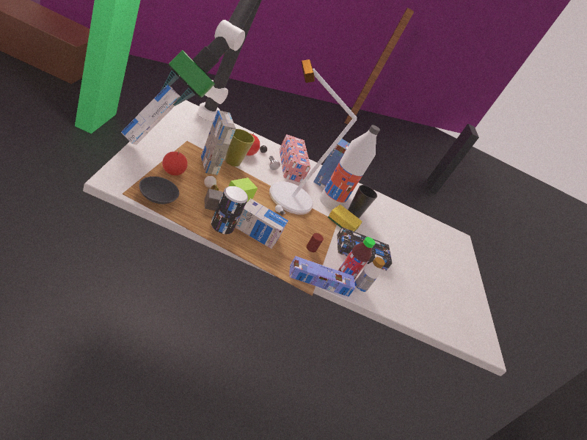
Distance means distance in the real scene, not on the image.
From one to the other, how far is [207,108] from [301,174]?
42.4 cm

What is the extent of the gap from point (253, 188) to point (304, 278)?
305 millimetres

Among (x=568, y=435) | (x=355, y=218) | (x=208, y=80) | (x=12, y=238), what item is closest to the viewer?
(x=208, y=80)

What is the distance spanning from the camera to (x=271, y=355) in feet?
7.09

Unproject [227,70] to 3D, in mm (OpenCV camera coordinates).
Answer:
(-226, -515, 1583)

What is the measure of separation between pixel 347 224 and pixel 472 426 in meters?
1.53

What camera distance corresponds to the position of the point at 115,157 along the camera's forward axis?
1303mm

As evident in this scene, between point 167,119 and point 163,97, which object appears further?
point 167,119

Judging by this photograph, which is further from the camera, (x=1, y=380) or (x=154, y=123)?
(x=1, y=380)

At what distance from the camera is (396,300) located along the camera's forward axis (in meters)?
1.35

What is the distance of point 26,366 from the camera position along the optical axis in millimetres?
1675

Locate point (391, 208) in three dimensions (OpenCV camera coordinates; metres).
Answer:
(0.372, -0.043, 1.750)

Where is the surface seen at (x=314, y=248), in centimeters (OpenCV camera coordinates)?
(6.1, 8.4, 133.8)

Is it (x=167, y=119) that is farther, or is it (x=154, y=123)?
(x=167, y=119)

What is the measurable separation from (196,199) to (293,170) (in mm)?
402

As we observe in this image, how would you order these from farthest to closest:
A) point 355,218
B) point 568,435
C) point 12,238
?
point 12,238 > point 568,435 > point 355,218

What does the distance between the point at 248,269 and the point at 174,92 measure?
1.36 meters

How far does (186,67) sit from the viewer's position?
130.7 centimetres

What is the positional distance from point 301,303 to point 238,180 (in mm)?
1314

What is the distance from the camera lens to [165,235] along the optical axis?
96.54 inches

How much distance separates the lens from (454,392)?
97.26 inches

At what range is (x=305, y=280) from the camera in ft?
4.04

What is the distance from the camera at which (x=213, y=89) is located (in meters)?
1.61
